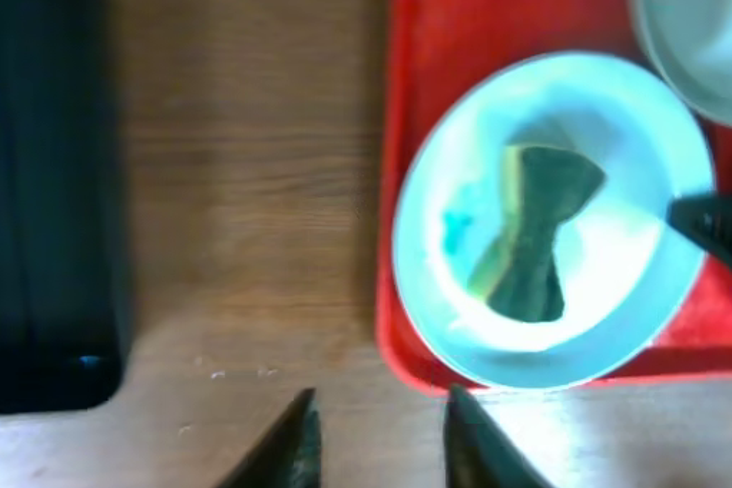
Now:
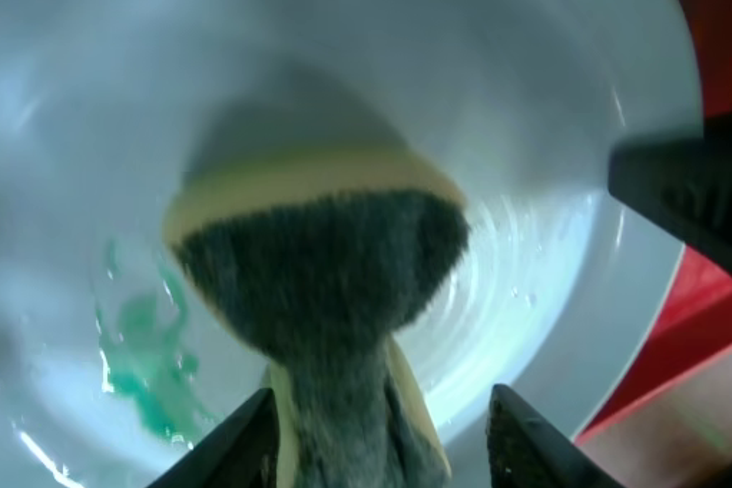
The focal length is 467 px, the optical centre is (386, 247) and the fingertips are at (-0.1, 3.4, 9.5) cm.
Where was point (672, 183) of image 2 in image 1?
[698, 217]
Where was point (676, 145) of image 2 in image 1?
[702, 200]
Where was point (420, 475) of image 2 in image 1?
[559, 297]
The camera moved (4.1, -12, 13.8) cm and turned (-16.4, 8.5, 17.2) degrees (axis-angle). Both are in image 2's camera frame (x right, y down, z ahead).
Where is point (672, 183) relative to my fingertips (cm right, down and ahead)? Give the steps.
In image 1: (698, 217)
Lens distortion: small
With the camera's turn undone = (698, 217) rotated by (16.4, -8.5, -17.2) degrees = (586, 3)
Disparity in y = 3 - 183 = -180 px
Pixels from centre = 3 - 247 = -244 px
Depth = (focal length × move down - pixels from centre × move ahead) / disparity = (467 × (-12) - (-244) × 13.8) / (-180) = (-5604 - (-3367.2)) / (-180) = -2236.8 / (-180) = 12.4 cm
Right of the camera = (x - centre x) × depth / focal length = (672 - 386) × 12.4 / 467 = 7.6 cm
Down from the camera = (y - centre y) × depth / focal length = (183 - 247) × 12.4 / 467 = -1.7 cm
Offset = (right, down, depth) - fingertips = (7.6, -1.7, 12.4) - (-0.1, 3.4, 9.5) = (7.7, -5.1, 2.9) cm
Would closing now pinch that exact spot? no
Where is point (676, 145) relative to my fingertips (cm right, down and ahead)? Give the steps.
In image 1: (702, 200)
Lens distortion: small
With the camera's turn undone = (702, 200) rotated by (16.4, -8.5, -17.2) degrees = (588, -17)
Disparity in y = -17 - 145 = -162 px
Pixels from centre = -17 - 247 = -264 px
Depth = (focal length × move down - pixels from centre × move ahead) / disparity = (467 × (-12) - (-264) × 13.8) / (-162) = (-5604 - (-3643.2)) / (-162) = -1960.8 / (-162) = 12.1 cm
Right of the camera = (x - centre x) × depth / focal length = (676 - 386) × 12.1 / 467 = 7.5 cm
Down from the camera = (y - centre y) × depth / focal length = (145 - 247) × 12.1 / 467 = -2.6 cm
Offset = (right, down, depth) - fingertips = (7.5, -2.6, 12.1) - (-0.1, 3.4, 9.5) = (7.6, -6.0, 2.6) cm
Would closing now pinch that exact spot? no
